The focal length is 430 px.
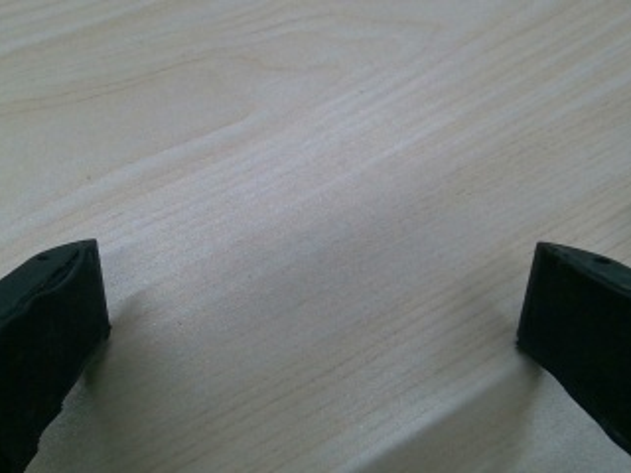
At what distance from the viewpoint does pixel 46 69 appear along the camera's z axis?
0.417ft

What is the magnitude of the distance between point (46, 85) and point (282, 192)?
8.3 centimetres

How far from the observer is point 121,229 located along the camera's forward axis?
0.107 meters

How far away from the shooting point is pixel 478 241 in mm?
115

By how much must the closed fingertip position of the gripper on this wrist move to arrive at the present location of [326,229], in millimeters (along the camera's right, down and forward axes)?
(4, -9, -2)

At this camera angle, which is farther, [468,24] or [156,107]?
[468,24]

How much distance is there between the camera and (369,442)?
0.093m

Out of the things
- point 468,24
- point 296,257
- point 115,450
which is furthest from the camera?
point 468,24

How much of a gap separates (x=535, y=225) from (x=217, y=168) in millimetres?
86

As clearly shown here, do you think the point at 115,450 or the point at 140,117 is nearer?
the point at 115,450

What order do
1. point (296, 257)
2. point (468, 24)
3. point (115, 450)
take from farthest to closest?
1. point (468, 24)
2. point (296, 257)
3. point (115, 450)

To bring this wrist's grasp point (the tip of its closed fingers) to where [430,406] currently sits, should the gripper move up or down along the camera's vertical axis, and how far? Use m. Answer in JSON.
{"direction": "down", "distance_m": 0.030}

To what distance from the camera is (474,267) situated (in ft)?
0.367

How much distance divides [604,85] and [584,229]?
0.053m

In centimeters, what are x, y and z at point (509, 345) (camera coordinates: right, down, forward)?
(4.5, 2.6, 10.5)

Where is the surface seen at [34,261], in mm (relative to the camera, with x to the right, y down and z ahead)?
(-50, 4, 71)

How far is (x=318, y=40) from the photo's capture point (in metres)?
0.140

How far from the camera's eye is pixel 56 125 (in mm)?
118

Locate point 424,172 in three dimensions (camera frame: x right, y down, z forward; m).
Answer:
(0.030, -0.018, 0.122)

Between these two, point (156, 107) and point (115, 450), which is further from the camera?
point (156, 107)

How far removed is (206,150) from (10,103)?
2.49 inches

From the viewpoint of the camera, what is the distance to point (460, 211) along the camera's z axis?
118 millimetres

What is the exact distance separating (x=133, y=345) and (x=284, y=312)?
36mm

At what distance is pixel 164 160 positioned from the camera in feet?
0.382

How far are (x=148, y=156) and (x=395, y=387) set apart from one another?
88 mm

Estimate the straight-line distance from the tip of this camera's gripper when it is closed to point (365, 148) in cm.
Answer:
3.7

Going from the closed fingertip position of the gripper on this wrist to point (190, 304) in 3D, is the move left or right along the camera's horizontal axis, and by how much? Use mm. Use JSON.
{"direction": "left", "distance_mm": 29}
